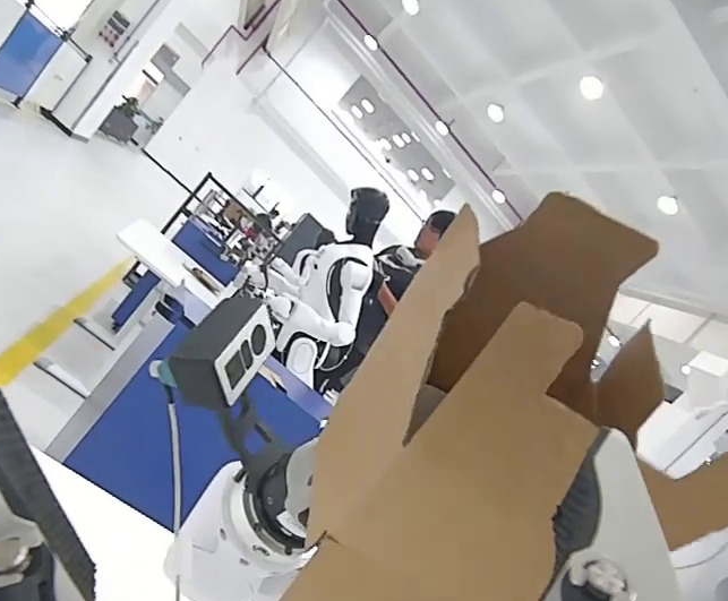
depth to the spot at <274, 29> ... 22 feet
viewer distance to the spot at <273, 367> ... 5 feet
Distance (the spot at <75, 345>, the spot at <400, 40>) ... 18 feet
